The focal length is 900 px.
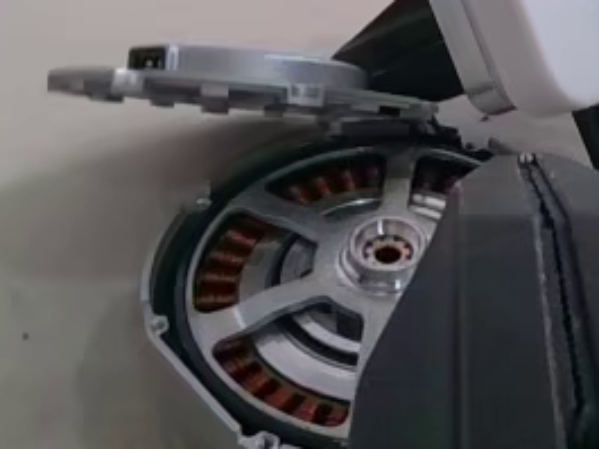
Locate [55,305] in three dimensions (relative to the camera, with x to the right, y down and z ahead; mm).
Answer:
(-54, 18, 218)

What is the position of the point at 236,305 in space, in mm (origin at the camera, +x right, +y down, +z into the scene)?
(-12, 16, 187)

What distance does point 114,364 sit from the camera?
204 millimetres

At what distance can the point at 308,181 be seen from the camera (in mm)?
214

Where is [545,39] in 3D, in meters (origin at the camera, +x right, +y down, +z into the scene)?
(0.047, -0.036, 0.168)

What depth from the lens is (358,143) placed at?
217 mm

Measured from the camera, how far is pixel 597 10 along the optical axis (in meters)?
0.169

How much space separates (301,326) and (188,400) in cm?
2.5

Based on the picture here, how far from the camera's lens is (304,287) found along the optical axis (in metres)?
0.188

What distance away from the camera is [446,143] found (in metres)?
0.212

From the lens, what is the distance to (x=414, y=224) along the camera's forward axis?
0.645 feet

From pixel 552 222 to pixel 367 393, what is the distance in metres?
0.022

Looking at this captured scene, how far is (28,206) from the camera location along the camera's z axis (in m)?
0.245

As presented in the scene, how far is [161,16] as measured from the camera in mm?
323
